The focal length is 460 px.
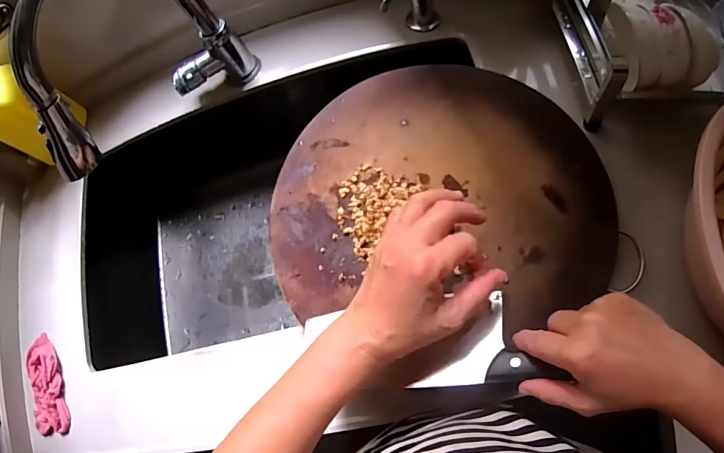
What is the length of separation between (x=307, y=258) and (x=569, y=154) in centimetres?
30.6

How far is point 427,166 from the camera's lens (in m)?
0.483

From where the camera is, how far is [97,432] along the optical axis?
1.694 ft

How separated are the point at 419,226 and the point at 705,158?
29.1cm

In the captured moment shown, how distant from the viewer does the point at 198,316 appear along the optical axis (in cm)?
77.2

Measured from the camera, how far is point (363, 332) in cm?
31.2

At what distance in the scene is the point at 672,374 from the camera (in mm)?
232

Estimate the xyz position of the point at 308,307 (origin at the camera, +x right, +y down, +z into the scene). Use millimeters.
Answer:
(-57, 83, 468)

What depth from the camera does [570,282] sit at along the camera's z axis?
16.56 inches

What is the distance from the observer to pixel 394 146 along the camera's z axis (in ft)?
1.640

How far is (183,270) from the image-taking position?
31.82 inches

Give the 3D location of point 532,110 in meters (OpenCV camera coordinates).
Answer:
(0.186, -0.138, 0.481)

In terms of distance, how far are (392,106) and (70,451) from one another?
2.162 ft

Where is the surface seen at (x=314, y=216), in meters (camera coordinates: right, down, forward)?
(-0.051, -0.012, 0.495)

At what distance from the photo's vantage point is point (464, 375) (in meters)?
0.328
